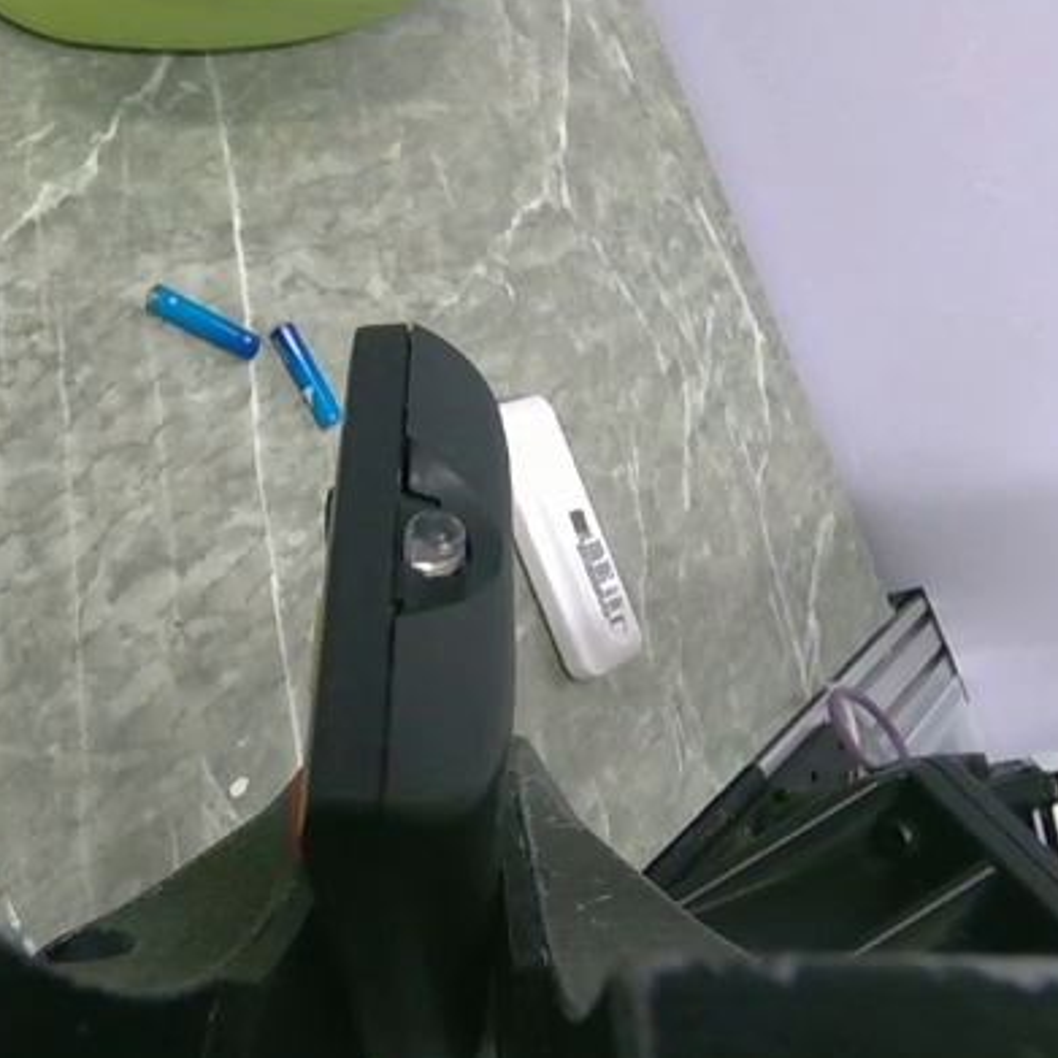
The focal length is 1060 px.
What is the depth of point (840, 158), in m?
0.691
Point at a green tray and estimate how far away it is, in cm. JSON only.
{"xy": [104, 9], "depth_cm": 35.5}
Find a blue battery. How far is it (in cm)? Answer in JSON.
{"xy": [171, 307], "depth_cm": 38.3}
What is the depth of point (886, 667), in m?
0.708
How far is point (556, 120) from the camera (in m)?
0.590
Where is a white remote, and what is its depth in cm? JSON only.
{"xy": [580, 591], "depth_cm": 48.2}
